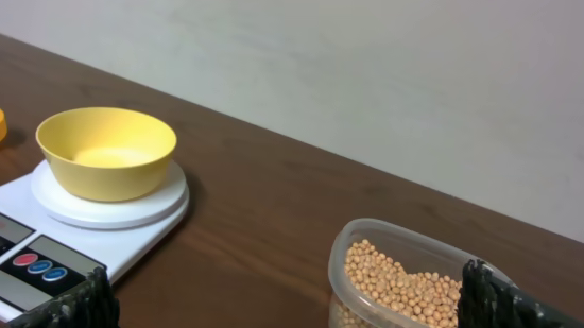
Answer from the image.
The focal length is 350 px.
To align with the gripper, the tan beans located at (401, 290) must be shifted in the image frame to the left.
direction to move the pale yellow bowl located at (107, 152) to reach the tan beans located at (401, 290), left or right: right
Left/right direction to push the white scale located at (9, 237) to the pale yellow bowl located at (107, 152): right.
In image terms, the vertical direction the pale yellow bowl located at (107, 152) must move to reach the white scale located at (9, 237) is down.
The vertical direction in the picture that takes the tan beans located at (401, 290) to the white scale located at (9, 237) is up.
